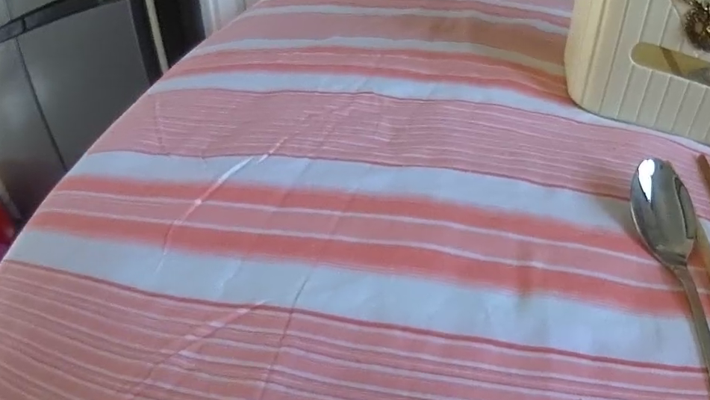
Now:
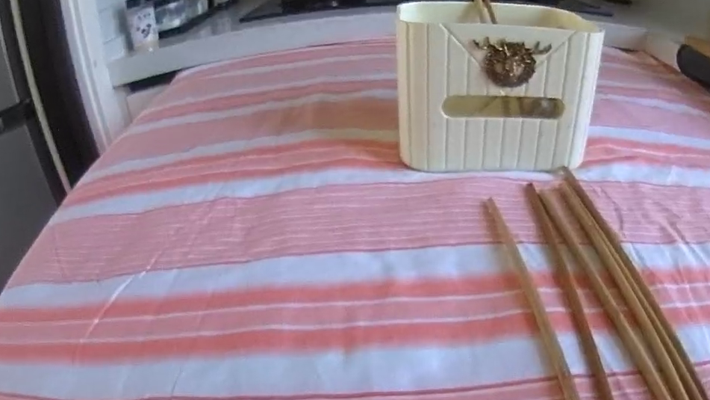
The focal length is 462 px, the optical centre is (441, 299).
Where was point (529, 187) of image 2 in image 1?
[702, 159]
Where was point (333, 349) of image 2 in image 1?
[505, 287]
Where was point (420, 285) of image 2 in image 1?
[600, 236]
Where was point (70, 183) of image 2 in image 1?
[170, 62]
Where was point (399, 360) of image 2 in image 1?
[580, 316]
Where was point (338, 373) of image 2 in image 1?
[510, 317]
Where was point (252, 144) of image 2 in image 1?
[400, 45]
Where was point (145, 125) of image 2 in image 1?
[269, 8]
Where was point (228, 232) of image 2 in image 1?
[374, 129]
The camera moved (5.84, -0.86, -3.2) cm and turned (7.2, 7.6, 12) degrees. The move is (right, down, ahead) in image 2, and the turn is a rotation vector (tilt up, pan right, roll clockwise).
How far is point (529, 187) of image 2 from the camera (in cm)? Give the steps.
Match in image 1: (702, 159)
Lens distortion: too large to triangulate
Depth ≈ 34.9 cm
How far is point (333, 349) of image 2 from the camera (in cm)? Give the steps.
Match in image 1: (505, 287)
Lens distortion: small
With the camera's turn undone = (505, 287) rotated by (-7.2, -7.6, -12) degrees = (446, 338)
Shift in x = 446 − 333 = 113 px
Pixels from centre = 446 − 441 = 5 px
Depth = (focal length × move right − pixels from centre × move ahead) / shift = (462 × 5.84 − 5 × (-3.2)) / 113 = (2698.08 − (-16)) / 113 = 2714.08 / 113 = 24.0 cm
